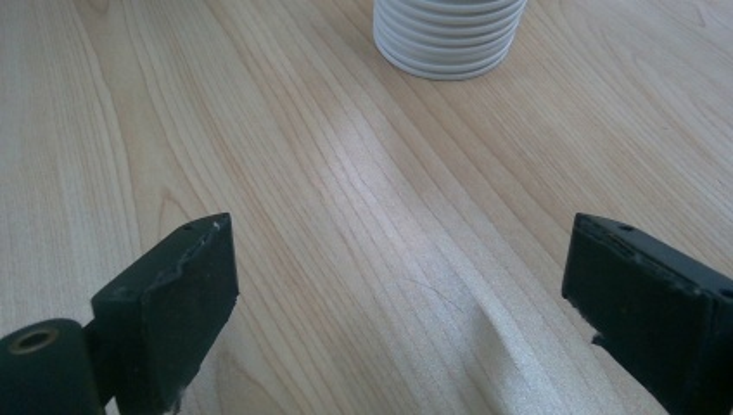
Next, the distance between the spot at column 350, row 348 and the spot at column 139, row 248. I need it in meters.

roughly 0.092 m

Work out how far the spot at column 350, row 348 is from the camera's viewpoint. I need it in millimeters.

roughly 129 mm

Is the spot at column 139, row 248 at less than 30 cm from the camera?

yes

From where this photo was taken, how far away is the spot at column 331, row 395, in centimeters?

roughly 12.2 cm

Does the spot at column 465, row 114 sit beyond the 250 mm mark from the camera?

no

